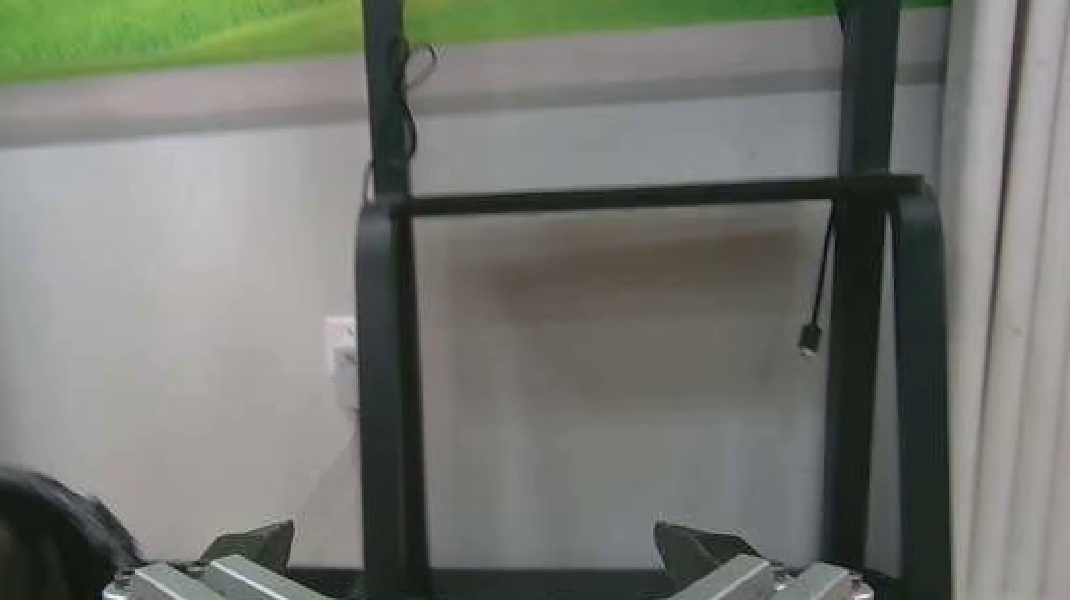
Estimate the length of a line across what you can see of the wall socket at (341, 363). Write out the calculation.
Real size ≈ 12.9 cm
Endpoints: (338, 315), (344, 409)
Size in the image = √((344 − 338)² + (409 − 315)²) = 94 px
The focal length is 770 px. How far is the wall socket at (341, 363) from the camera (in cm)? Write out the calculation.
Distance from the camera = focal length × real size / size in the image = 770 × 12.9 / 94 = 105.7 cm
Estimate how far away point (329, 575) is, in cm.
113.3
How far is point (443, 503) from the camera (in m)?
1.088
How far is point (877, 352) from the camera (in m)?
0.849
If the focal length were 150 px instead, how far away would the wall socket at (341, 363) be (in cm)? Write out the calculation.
Distance from the camera = focal length × real size / size in the image = 150 × 12.9 / 94 = 20.6 cm
